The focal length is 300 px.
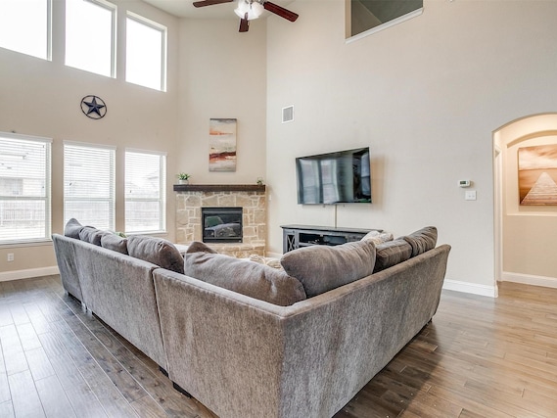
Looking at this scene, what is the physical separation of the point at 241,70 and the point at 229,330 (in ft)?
20.4

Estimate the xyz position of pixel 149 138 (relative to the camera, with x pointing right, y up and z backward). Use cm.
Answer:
(-253, 138, -580)

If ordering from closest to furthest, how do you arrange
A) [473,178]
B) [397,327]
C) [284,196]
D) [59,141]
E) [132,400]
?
1. [132,400]
2. [397,327]
3. [473,178]
4. [59,141]
5. [284,196]

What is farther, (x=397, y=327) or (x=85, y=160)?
(x=85, y=160)

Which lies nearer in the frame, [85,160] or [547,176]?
[547,176]

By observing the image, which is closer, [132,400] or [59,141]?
[132,400]

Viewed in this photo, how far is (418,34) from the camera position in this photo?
420 cm

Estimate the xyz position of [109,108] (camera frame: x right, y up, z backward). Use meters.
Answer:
(-3.02, 1.80, -5.29)

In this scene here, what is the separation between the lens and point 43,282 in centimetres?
416

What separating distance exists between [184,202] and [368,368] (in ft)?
17.0

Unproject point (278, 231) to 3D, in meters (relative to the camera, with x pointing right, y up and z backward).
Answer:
(0.00, -0.47, -6.16)

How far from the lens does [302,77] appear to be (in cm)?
568

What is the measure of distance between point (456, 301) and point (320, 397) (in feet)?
9.46

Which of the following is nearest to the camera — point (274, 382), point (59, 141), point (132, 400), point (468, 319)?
point (274, 382)

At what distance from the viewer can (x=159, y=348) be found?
1.85 m

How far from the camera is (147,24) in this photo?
586cm

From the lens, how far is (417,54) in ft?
13.8

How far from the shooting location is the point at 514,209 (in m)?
4.41

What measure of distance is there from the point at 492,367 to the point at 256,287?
187 centimetres

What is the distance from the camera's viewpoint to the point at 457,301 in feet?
11.2

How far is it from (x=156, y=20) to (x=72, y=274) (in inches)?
205

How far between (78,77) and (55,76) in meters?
0.33

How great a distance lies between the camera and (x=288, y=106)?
5.94m
